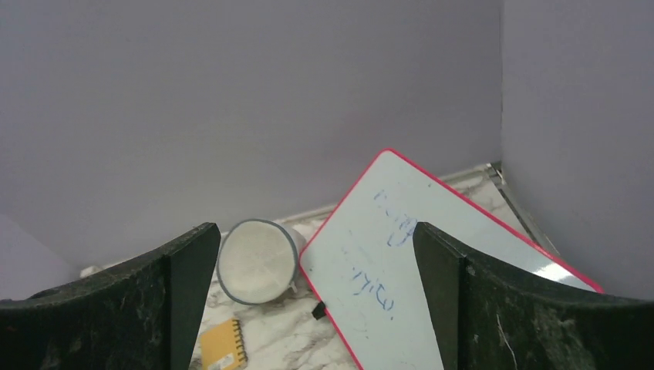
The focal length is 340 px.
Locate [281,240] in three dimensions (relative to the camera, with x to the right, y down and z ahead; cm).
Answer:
(-9.3, 10.1, 64.5)

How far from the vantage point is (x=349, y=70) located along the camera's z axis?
2.098 ft

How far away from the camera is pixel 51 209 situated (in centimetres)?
81.4

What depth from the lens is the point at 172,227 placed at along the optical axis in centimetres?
87.5

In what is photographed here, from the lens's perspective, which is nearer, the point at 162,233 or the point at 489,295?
the point at 489,295

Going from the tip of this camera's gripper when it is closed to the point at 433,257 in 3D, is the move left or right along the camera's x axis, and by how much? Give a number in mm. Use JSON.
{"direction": "right", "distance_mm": 45}

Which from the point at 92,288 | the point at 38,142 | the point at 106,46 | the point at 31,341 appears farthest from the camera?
the point at 38,142

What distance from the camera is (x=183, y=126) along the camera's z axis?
2.272ft

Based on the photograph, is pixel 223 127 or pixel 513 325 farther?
pixel 223 127

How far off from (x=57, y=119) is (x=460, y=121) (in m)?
0.838

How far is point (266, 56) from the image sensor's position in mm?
612

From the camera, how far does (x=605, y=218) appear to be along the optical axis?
471 millimetres

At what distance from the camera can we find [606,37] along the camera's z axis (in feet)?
1.251

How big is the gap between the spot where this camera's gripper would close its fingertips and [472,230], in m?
0.387

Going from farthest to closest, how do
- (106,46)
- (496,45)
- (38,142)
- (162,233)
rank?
(162,233), (38,142), (496,45), (106,46)

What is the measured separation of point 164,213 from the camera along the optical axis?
2.762 ft

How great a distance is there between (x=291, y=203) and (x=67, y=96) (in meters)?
0.508

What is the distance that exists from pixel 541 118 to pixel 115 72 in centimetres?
76.5

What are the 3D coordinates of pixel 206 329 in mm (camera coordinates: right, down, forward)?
(-250, 288, 674)

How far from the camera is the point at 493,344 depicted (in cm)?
7.8

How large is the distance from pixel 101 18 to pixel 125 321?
0.659 metres

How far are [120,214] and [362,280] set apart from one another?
2.135 ft

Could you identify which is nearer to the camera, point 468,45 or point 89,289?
point 89,289

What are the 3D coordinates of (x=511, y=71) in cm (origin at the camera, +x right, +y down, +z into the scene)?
(34.0, -21.7, 61.9)

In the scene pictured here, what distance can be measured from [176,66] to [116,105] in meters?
0.156

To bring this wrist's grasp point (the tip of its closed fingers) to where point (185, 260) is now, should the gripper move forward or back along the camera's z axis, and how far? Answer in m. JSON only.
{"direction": "back", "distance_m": 0.036}

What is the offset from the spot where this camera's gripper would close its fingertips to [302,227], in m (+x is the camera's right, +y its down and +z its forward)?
(-0.059, 0.079, 0.676)
